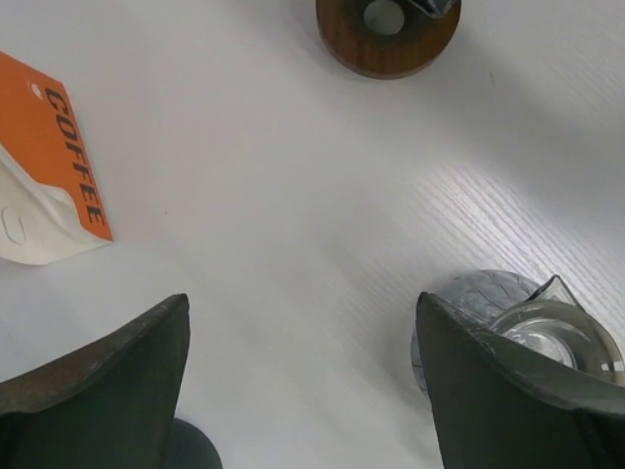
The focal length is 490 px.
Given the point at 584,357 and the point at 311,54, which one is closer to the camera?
the point at 584,357

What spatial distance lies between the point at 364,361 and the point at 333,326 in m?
0.034

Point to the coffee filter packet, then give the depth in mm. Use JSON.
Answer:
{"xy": [19, 156], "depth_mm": 264}

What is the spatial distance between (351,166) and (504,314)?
6.05 inches

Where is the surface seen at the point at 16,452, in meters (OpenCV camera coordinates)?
(-0.038, 0.028, 0.061)

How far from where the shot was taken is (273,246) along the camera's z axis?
0.353 meters

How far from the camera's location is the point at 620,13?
358mm

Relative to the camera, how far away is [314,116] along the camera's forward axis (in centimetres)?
35.8

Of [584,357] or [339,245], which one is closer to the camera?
[584,357]

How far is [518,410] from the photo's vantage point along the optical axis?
0.078 meters

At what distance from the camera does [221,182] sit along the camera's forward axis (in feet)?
1.168

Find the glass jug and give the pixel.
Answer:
(529,337)

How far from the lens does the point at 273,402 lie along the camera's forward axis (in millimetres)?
348

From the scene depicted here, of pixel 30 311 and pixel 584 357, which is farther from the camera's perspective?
pixel 30 311

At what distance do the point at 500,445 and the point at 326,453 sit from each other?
287 mm

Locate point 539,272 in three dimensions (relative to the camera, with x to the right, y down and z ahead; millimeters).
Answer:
(163, 27, 350)

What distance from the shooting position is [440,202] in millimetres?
353

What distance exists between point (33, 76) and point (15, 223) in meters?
0.099

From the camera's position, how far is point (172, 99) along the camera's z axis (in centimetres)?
35.9

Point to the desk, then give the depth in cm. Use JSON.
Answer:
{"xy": [281, 169], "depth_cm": 35.6}
